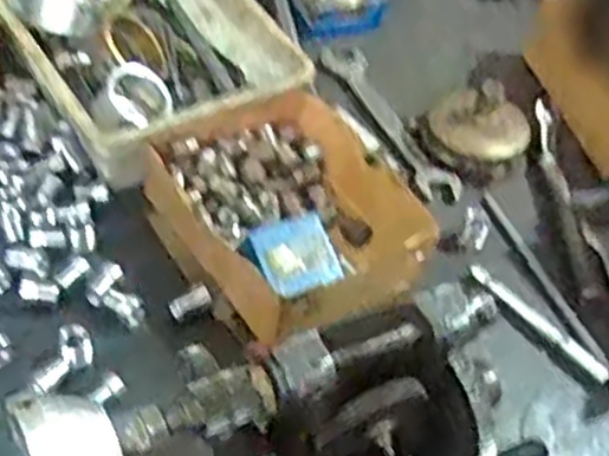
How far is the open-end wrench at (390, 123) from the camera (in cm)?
66.8
